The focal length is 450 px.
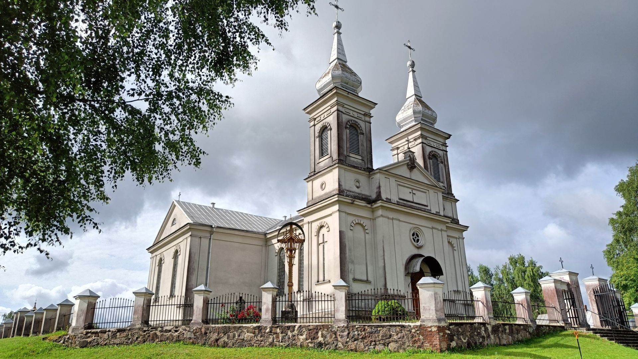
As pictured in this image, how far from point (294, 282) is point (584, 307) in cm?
1314

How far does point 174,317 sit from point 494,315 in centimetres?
1677

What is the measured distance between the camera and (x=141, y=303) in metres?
16.9

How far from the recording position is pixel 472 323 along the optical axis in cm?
1355

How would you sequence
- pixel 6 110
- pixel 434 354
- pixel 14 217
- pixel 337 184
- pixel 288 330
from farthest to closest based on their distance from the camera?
pixel 337 184 > pixel 288 330 > pixel 434 354 > pixel 14 217 > pixel 6 110

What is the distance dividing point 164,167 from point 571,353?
12.8 m

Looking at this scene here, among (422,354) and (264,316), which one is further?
(264,316)

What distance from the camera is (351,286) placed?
20.0m

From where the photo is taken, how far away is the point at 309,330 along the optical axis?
46.4ft

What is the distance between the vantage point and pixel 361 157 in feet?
76.2

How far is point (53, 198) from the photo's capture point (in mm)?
10086

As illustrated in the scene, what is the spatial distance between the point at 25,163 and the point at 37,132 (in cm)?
130

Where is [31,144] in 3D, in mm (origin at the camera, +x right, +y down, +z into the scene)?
(-5921, -729, 9203)

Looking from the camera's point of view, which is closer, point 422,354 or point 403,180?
point 422,354

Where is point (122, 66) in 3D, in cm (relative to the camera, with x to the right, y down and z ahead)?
(-448, -258, 1018)

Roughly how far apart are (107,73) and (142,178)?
9.21 feet

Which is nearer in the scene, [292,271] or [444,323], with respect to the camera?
[444,323]

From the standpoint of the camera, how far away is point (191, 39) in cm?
1130

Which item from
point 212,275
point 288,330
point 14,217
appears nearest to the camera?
point 14,217

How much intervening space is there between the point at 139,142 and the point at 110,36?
2.53m

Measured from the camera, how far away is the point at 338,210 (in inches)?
813

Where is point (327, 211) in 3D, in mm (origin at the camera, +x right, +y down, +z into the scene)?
(407, 1539, 21453)

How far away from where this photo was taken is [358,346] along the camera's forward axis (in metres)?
13.2
